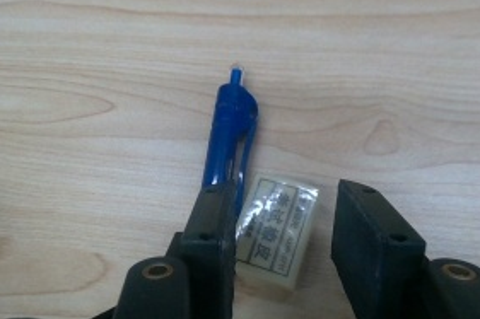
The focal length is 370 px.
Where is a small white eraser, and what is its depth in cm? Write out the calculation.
Position in the image: (275, 219)
Edge pixels: (261, 278), (285, 180)
Span in pixels = √((285 - 261)² + (278 - 180)²) = 101 px
Physical span ≈ 3.1 cm
Distance from the camera = focal length · physical span / span in pixels = 370 · 3.1 / 101 = 11.4 cm
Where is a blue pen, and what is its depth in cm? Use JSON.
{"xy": [234, 108], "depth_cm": 13.0}
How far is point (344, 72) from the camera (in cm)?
14.0
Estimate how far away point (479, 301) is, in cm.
6.1
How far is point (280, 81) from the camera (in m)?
0.14
